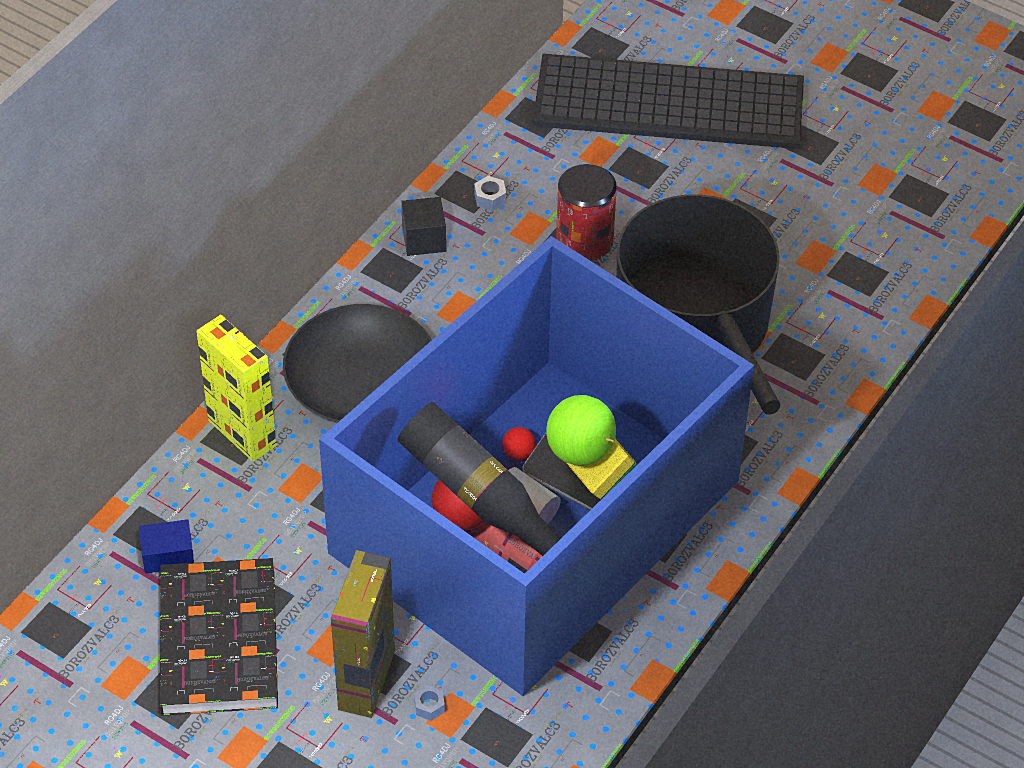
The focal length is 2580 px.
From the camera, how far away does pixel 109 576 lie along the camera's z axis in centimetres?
300.6

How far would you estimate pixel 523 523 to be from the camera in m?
2.87

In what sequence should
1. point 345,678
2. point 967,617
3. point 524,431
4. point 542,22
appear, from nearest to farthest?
point 345,678
point 524,431
point 967,617
point 542,22

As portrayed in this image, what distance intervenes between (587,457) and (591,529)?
166mm

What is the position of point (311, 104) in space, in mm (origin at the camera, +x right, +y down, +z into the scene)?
(-277, -386, 3569)

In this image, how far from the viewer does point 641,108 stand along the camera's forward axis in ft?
11.38

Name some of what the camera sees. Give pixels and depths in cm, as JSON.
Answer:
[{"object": "pot", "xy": [707, 271], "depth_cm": 330.5}]

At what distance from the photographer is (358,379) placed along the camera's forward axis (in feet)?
10.46

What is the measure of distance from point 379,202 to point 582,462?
1.05 metres

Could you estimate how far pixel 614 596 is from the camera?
2973 millimetres

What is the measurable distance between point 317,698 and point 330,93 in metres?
1.03

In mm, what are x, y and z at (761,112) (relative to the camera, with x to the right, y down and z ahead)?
(335, -364, 3466)

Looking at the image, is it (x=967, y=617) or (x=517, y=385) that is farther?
(x=967, y=617)

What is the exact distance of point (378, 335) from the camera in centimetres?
322.3

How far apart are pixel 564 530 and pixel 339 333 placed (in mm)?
402

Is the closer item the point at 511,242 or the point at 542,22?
the point at 511,242

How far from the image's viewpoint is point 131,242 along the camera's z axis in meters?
3.32

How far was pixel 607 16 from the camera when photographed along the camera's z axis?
360.4 cm
